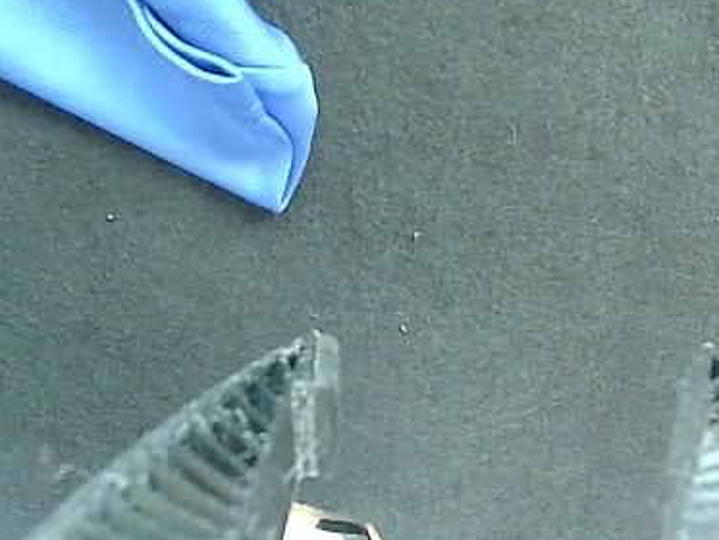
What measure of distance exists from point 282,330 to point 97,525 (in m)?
0.155

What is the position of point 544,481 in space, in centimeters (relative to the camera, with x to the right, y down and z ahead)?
(5.4, 6.2, 26.0)

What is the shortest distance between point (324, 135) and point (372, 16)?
35mm

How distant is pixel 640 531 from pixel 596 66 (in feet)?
0.450

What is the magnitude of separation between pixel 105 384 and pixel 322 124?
9.5 cm

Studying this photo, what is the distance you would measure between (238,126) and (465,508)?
0.129 m

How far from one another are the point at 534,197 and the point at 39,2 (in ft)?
0.462

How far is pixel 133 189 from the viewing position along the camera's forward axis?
0.782 ft

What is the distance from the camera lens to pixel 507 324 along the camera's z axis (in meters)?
0.251

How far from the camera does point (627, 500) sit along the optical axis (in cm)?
26.3

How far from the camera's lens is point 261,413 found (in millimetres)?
116

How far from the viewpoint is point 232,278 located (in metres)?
0.244

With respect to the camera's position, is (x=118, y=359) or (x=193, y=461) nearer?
(x=193, y=461)

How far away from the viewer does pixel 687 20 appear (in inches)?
9.37

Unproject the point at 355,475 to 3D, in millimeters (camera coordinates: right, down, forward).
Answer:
(-1, 59, 256)

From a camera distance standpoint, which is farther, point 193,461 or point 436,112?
point 436,112

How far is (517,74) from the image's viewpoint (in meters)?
0.238

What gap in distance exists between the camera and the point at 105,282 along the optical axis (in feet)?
0.795

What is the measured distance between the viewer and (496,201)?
244mm

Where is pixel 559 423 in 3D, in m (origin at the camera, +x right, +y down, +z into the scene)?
(0.058, 0.044, 0.258)
